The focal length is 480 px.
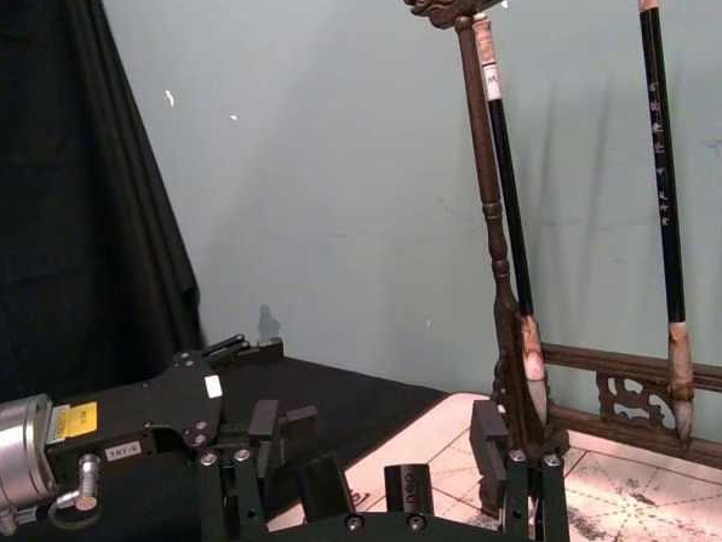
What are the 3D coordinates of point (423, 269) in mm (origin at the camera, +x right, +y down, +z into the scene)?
(67, -2, 516)

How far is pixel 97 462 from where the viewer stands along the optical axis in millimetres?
261

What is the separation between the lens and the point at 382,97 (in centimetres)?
49.6

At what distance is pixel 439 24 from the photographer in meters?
0.312

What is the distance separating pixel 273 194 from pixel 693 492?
1.805 ft

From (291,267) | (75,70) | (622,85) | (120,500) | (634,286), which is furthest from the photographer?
(75,70)

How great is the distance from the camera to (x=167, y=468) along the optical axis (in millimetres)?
480

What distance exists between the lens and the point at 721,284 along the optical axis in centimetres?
32.9

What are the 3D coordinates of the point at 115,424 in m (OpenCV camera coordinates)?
(-0.140, 0.088, 0.270)

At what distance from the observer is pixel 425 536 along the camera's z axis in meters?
0.100

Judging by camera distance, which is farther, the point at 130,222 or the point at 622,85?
the point at 130,222

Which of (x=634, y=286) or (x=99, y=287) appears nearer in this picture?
(x=634, y=286)

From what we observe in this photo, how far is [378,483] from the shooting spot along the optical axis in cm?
39.1

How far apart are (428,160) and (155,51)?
22.36 inches

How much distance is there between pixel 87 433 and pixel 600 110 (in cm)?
40.3

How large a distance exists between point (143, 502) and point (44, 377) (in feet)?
1.512

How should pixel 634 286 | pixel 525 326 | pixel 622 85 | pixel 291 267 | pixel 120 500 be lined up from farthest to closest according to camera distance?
1. pixel 291 267
2. pixel 120 500
3. pixel 634 286
4. pixel 622 85
5. pixel 525 326

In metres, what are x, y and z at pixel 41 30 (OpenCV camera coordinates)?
(-0.536, -0.403, 0.780)

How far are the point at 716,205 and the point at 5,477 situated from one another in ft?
1.488

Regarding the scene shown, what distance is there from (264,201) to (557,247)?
42.1 cm

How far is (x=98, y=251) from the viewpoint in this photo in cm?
83.1

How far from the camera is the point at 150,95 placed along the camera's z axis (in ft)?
2.724

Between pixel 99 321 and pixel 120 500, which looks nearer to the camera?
pixel 120 500
